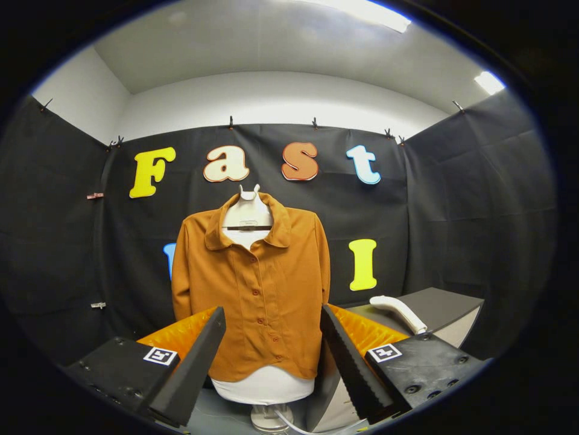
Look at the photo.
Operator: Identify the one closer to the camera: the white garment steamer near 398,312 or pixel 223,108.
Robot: The white garment steamer near 398,312 sits closer.
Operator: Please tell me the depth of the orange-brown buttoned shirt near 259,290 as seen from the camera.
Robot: 464 mm.
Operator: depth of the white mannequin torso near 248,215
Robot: Approximately 532 mm.
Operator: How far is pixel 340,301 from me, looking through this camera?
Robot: It's 975 mm away.
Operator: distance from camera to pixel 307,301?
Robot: About 487 mm from the camera.
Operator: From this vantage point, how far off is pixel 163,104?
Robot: Pixel 163,104 sits about 1105 mm away.
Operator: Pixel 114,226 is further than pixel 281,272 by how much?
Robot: I'd say 367 mm.
